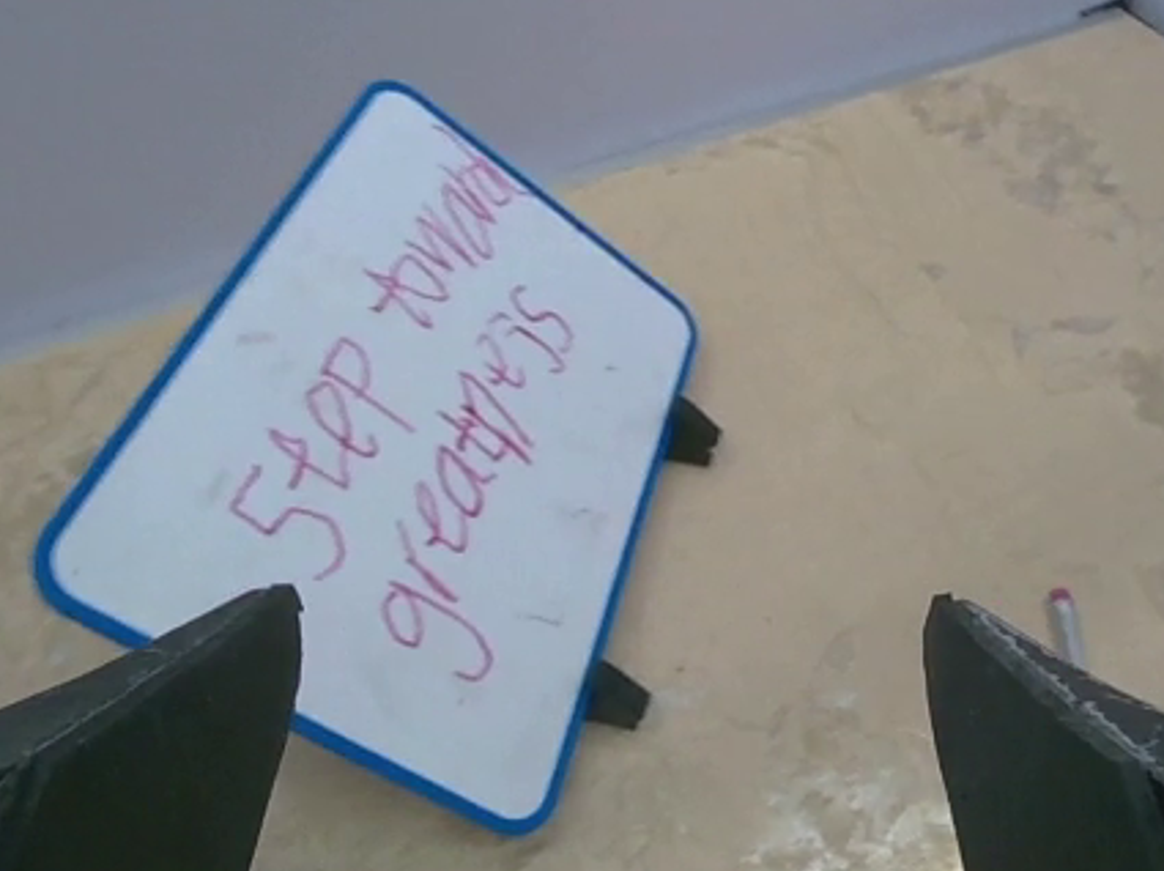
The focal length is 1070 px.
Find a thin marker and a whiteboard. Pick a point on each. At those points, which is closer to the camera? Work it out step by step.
Thin marker: at (1064, 623), depth ≈ 49.9 cm
Whiteboard: at (362, 442), depth ≈ 42.8 cm
Comparison: 42.8 < 49.9
Closer: whiteboard
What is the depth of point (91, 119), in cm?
55.8
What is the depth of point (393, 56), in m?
0.615
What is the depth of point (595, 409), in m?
0.516
